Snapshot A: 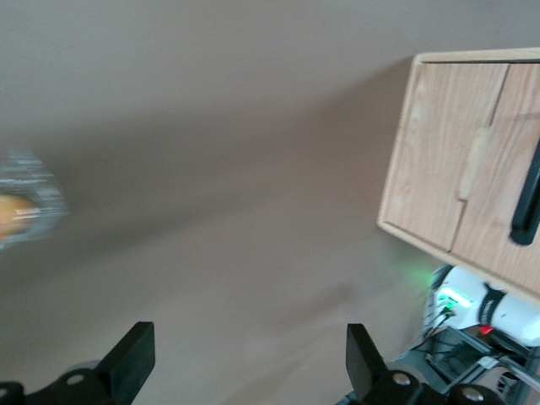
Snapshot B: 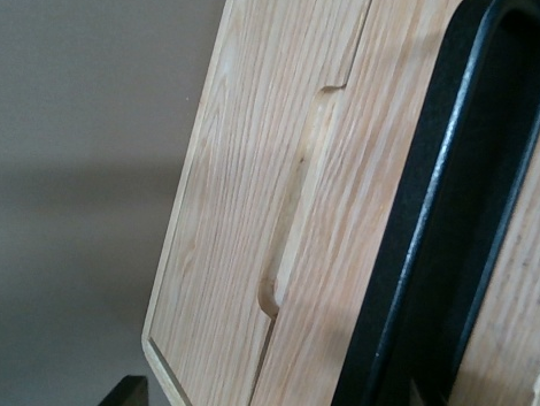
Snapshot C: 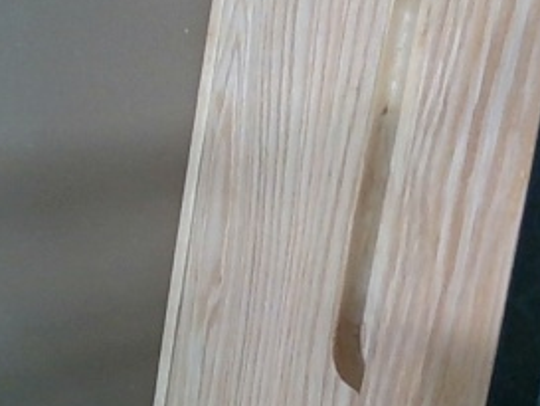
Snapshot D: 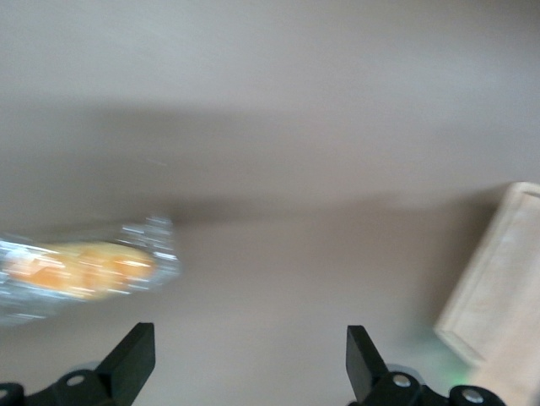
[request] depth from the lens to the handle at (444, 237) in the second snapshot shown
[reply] ~12.0cm
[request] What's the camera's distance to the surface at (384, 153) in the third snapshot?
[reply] ~21.4cm
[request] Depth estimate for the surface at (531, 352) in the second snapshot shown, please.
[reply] ~11.5cm
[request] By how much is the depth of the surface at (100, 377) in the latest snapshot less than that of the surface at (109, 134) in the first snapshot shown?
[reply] 27.6cm
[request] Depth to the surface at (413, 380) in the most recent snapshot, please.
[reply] ~10.1cm
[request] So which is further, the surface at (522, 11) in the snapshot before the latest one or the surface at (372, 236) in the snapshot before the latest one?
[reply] The surface at (372, 236) in the snapshot before the latest one
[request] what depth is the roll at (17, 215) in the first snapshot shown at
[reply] ~34.7cm
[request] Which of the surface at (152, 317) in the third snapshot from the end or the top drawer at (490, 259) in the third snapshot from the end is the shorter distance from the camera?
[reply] The top drawer at (490, 259) in the third snapshot from the end
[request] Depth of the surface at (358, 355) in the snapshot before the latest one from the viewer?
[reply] ~22.1cm
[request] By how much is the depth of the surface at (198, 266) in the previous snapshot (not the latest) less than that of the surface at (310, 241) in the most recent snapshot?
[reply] 15.5cm
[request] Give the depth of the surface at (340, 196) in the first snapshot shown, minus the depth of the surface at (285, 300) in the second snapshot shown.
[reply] 40.0cm
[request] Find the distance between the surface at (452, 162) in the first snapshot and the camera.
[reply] ~55.0cm
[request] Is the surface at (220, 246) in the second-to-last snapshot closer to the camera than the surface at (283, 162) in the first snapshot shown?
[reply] Yes
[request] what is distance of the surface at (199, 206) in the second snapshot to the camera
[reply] ~31.4cm
